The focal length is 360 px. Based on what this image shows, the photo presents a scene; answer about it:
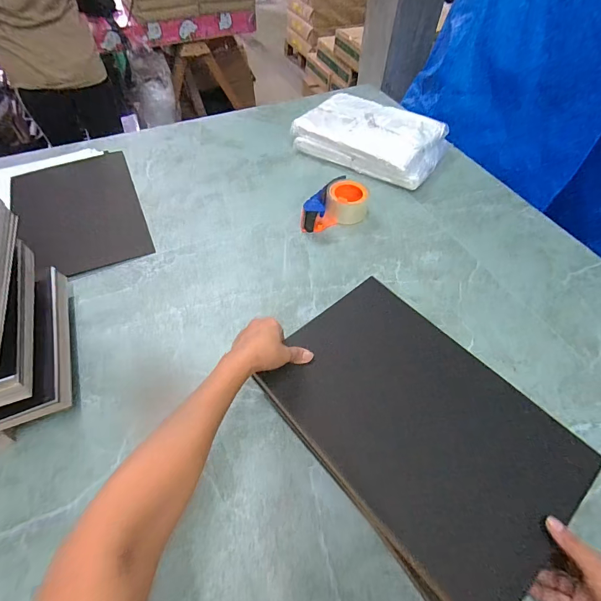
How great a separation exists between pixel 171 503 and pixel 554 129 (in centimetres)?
136.3

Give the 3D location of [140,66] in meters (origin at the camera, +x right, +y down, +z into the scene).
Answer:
(-0.750, -1.098, 1.670)

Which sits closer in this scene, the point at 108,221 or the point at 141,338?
the point at 141,338

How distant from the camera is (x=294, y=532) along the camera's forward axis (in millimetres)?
432

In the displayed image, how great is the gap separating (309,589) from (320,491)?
3.88 inches

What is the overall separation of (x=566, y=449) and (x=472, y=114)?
4.182 feet

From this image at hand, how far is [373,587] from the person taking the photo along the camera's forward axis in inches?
15.81

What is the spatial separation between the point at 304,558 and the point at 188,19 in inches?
83.94

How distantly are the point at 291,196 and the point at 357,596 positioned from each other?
71.7cm

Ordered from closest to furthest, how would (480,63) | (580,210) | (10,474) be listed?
(10,474)
(580,210)
(480,63)

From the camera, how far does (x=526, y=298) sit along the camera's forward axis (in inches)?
25.38

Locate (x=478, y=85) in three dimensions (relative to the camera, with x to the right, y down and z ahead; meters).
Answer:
(0.630, -0.762, 1.263)

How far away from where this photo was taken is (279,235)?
73.8 centimetres

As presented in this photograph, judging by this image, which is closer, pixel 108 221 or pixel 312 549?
pixel 312 549

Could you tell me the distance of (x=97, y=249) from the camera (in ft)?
2.877

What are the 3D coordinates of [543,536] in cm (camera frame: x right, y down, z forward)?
(26.2, 25.4, 38.4)

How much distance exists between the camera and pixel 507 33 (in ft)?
3.739

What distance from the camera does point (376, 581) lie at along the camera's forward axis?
40.5 cm

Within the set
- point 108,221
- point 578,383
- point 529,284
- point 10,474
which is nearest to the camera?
point 10,474

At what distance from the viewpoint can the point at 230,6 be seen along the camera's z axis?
1.755 meters

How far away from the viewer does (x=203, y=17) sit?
171.1 cm

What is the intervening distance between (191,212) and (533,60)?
44.63 inches

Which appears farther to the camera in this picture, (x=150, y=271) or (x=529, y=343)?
(x=150, y=271)
